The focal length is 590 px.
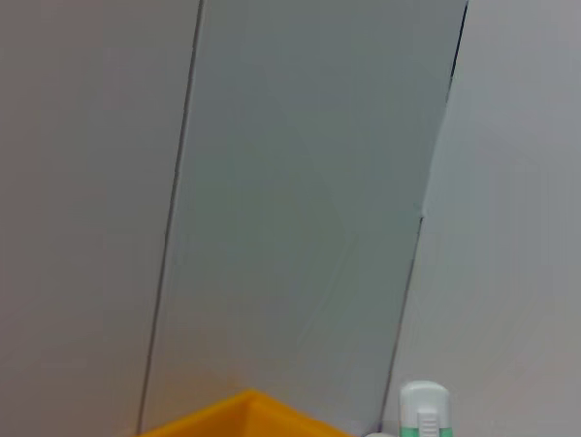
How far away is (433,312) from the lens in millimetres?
697

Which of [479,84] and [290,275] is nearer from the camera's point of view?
[290,275]

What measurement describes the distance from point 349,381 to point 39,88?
468mm

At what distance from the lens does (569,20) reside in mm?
611

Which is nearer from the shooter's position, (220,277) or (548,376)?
(220,277)

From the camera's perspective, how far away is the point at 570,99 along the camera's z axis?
0.61 metres

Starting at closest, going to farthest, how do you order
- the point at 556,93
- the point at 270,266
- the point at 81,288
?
1. the point at 81,288
2. the point at 270,266
3. the point at 556,93

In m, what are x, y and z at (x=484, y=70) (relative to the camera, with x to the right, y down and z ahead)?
(0.212, -0.162, 0.656)

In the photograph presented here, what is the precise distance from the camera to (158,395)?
391mm

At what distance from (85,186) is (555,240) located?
0.50m

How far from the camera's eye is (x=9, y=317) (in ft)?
0.95

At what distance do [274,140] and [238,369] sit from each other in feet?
0.59

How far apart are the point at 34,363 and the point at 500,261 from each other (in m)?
0.50

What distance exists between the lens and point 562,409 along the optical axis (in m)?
0.63

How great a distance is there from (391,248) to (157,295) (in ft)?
1.12

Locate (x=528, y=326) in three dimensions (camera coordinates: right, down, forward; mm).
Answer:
(255, 116, 643)

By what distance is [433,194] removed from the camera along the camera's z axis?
692 millimetres

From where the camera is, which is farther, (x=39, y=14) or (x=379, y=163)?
(x=379, y=163)

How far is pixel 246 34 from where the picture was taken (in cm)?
38.5

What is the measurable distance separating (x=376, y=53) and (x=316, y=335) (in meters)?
0.26

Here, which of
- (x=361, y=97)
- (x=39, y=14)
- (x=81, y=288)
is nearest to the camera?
(x=39, y=14)

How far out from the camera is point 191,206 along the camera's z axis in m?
0.38

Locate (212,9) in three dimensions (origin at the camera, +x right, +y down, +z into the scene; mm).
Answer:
(-47, -126, 357)
